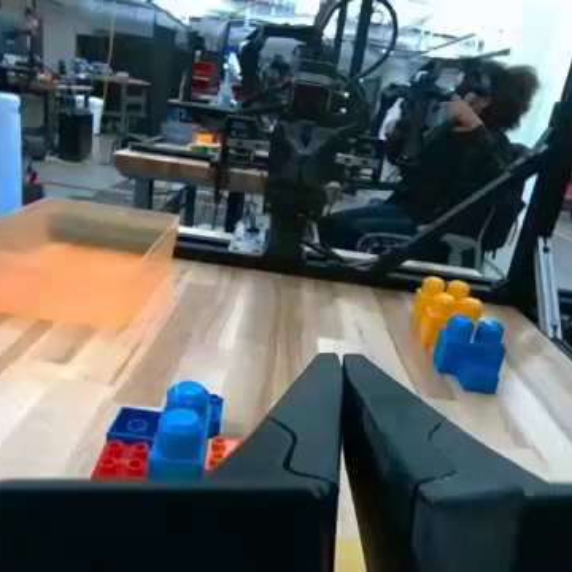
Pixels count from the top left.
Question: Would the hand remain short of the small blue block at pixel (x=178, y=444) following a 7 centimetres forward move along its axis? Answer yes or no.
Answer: Yes

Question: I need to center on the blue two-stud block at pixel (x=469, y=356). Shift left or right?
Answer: Right

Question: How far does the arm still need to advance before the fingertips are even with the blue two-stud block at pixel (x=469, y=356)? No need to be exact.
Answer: Around 37 centimetres

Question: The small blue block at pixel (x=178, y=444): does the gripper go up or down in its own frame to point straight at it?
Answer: Down

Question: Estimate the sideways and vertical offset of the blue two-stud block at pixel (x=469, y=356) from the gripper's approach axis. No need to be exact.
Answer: 16 centimetres right, then 19 centimetres down

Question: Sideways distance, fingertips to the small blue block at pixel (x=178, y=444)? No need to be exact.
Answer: 8 centimetres left

